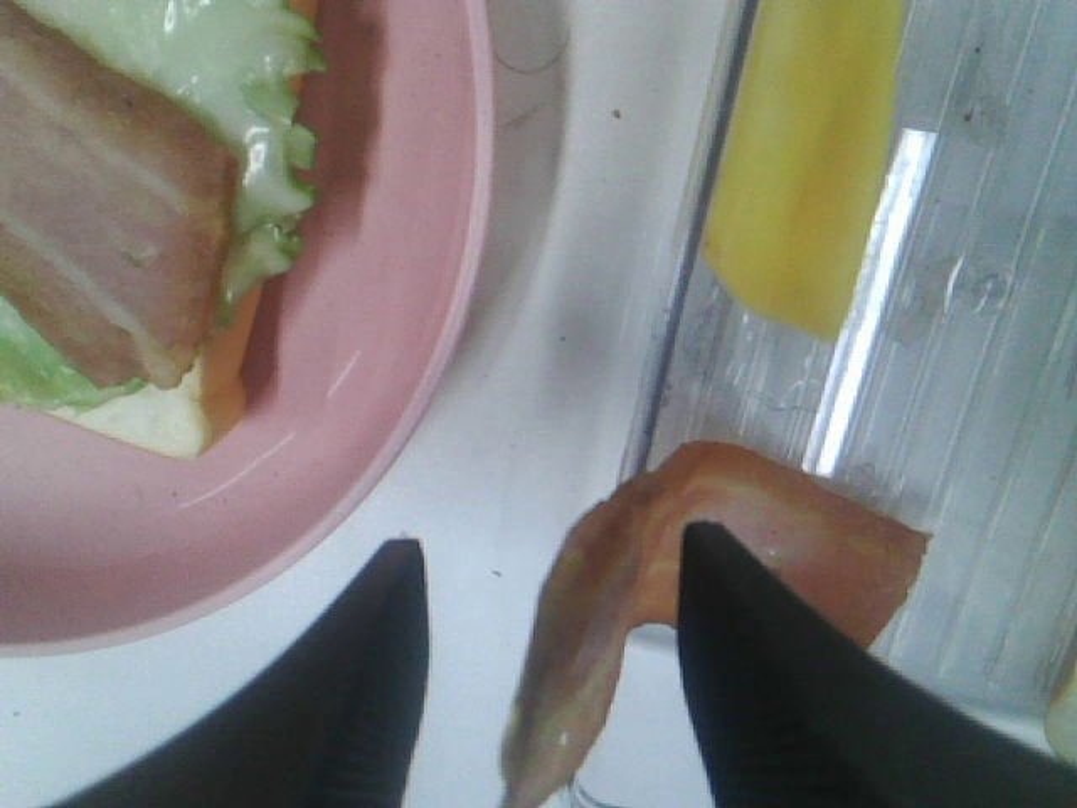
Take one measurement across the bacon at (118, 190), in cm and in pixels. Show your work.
Real span ≈ 5.1 cm
Opposite edges: (118, 74), (118, 382)
Apparent span = 382 − 74 = 308 px
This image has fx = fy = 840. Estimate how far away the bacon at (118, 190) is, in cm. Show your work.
Distance = focal length × real span ÷ apparent span = 840 × 5.1 ÷ 308 = 13.9 cm
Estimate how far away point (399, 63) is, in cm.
15.3
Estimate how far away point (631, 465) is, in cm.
18.0
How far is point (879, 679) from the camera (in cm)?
7.9
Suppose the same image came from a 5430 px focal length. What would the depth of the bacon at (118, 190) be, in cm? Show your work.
Distance = focal length × real span ÷ apparent span = 5430 × 5.1 ÷ 308 = 89.9 cm
